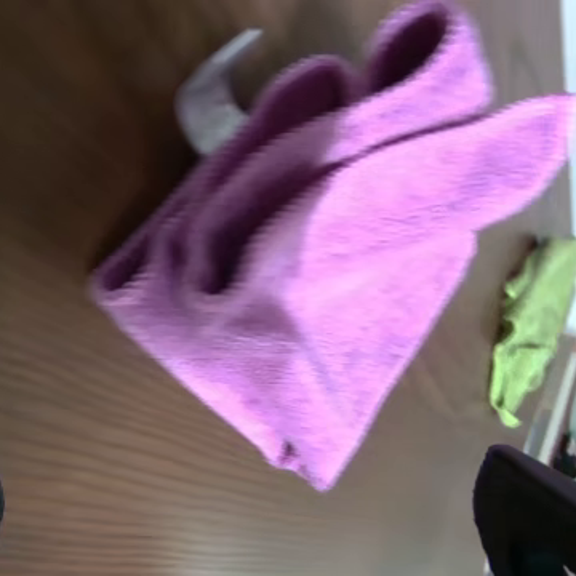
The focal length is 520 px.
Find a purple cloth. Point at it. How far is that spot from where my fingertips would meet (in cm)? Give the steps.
Where the fingertips would meet: pixel (223, 473), depth ≈ 9.5 cm
Purple cloth: pixel (279, 285), depth ≈ 16.1 cm
Forward = object depth - fingertip depth = 16.1 - 9.5 = 6.6 cm
Right of the fingertips ≈ 1.7 cm
Down from the fingertips ≈ -3.5 cm
Distance = sqrt(forward^2 + right^2 + down^2) = sqrt(6.6^2 + 1.7^2 + (-3.5)^2) = 7.7 cm
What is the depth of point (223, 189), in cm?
13.0
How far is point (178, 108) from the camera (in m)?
0.151
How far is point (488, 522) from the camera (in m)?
0.091
